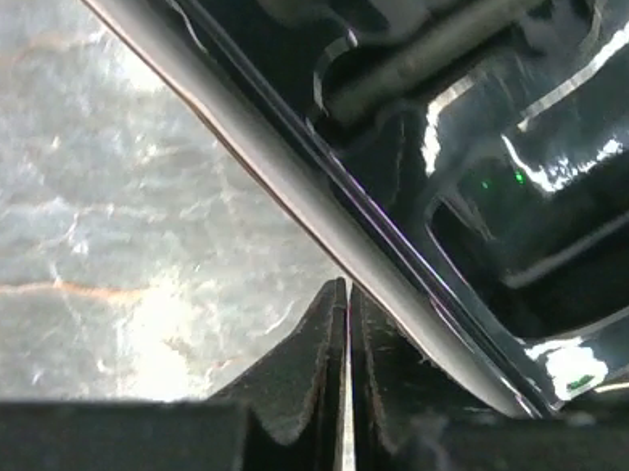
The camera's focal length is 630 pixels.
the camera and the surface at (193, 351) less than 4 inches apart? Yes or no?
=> No
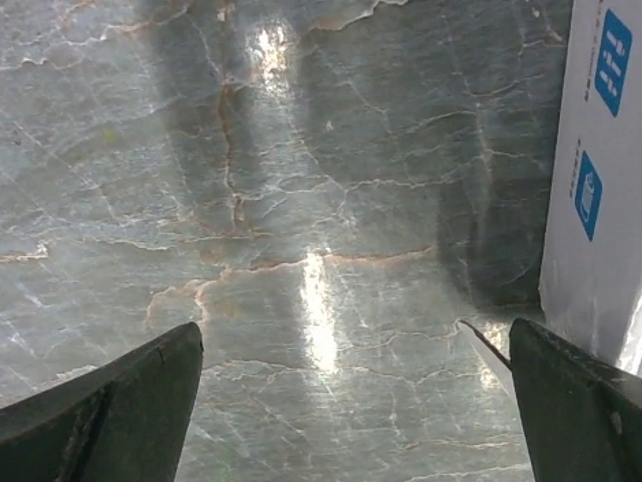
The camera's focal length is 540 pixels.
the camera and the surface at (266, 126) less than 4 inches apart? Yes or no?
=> No
